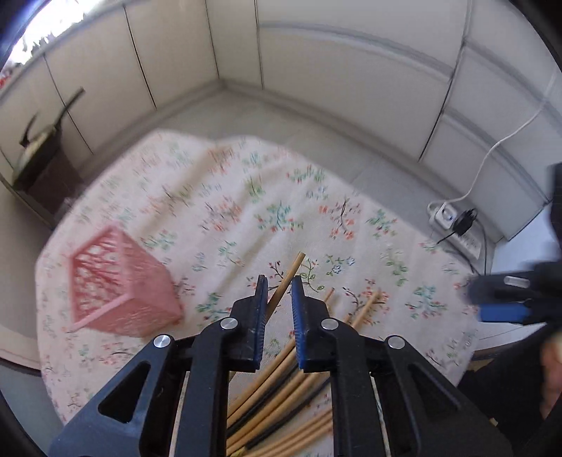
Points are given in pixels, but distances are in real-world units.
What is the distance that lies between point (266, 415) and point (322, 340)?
0.503ft

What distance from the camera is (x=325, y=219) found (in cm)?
25.4

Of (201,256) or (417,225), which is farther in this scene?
(417,225)

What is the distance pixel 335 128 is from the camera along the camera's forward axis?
77.8cm

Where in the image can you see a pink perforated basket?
[116, 292]

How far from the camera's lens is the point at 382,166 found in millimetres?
675

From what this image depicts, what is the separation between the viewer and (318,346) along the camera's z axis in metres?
0.069

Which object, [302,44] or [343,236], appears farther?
[302,44]

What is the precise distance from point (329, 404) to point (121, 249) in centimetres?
22.5

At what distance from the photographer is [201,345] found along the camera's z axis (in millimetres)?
64

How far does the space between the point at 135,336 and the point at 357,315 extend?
0.244m

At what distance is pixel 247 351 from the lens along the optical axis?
2.64 inches

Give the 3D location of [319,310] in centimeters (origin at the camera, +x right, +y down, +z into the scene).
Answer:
(1.7, 3.6, 9.0)

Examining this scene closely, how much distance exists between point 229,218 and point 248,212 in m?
0.025

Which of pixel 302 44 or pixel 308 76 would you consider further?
pixel 308 76

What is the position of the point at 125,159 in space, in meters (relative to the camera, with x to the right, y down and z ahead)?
(-0.311, -0.140, 0.333)

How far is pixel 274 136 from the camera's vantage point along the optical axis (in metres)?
0.772

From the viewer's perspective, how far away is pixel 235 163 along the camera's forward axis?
1.041ft
